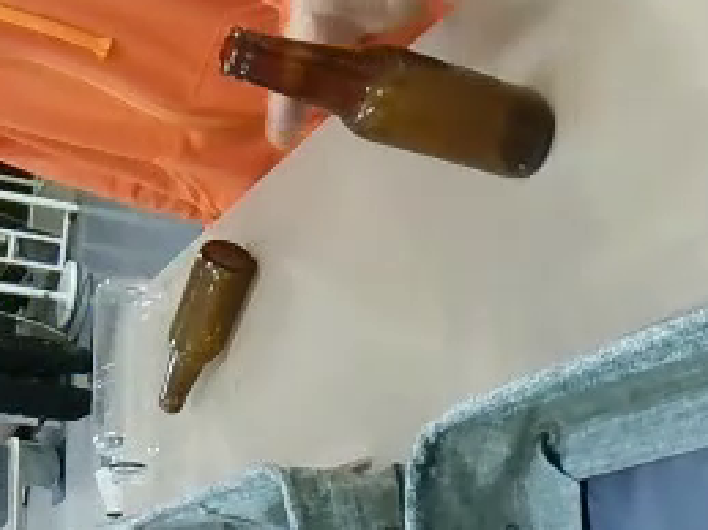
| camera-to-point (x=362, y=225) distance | 740 mm |
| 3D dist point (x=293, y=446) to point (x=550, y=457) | 341 mm |
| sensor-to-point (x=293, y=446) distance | 790 mm |
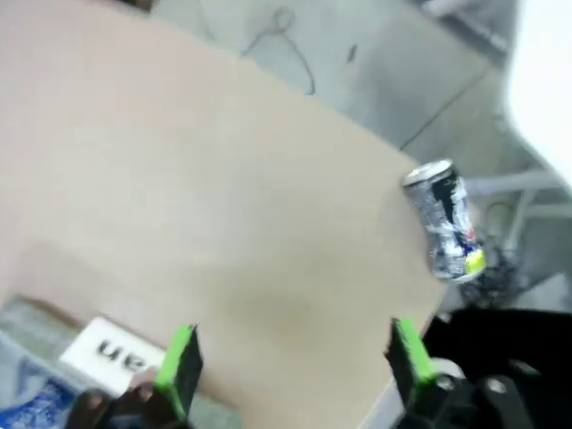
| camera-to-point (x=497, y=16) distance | 1399 mm |
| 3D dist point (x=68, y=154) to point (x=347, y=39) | 1273 mm |
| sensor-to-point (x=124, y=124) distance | 308 mm |
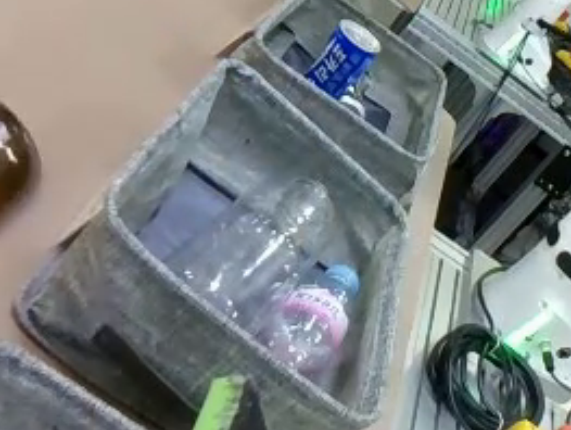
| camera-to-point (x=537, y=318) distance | 976 mm |
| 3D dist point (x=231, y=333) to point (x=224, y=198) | 257 mm |
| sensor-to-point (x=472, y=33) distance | 1985 mm |
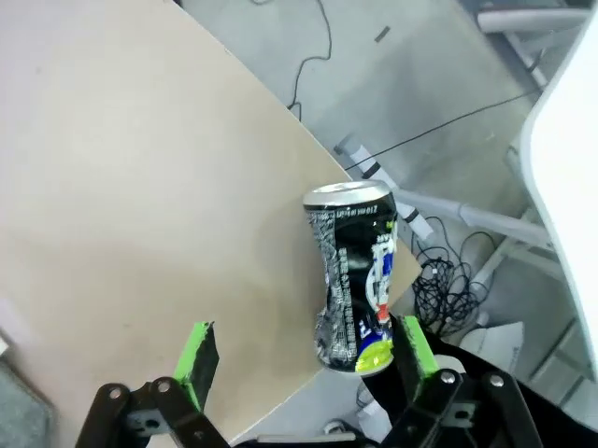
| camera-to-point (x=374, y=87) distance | 1092 mm |
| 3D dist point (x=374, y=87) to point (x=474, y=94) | 457 mm |
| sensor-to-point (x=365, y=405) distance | 1365 mm |
